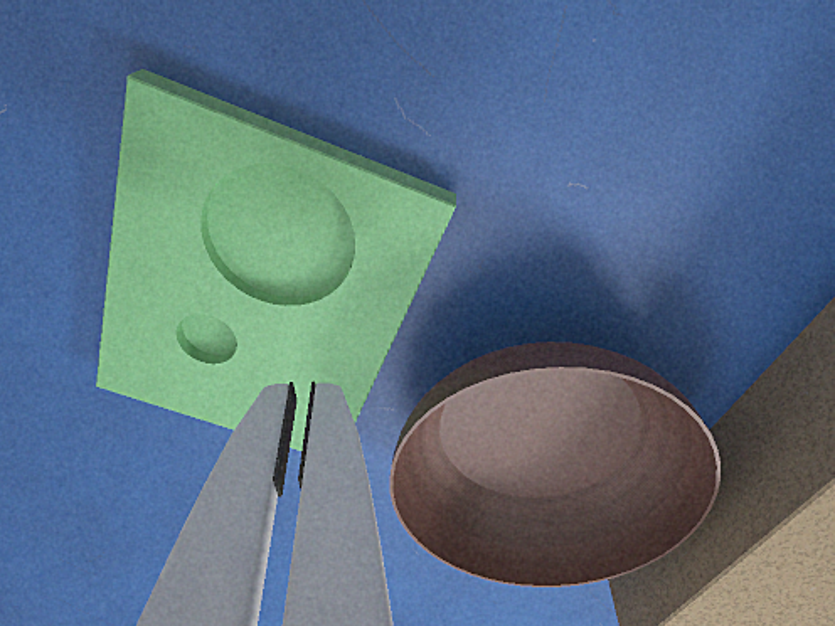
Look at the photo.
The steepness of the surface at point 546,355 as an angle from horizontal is 82°.
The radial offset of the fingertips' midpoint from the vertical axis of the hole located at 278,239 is 1.1 inches.
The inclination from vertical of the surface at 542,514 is 47°.
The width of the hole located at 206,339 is 0.8 inches.
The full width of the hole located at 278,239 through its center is 1.7 inches.
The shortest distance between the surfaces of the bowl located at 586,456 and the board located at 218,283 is 0.7 inches.
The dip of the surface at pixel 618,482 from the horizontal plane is 40°.
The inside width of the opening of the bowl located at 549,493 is 3.8 inches.
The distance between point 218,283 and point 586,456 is 5.5 inches.
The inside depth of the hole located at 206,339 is 0.2 inches.
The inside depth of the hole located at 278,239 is 0.2 inches.
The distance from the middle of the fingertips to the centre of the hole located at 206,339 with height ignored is 1.6 inches.
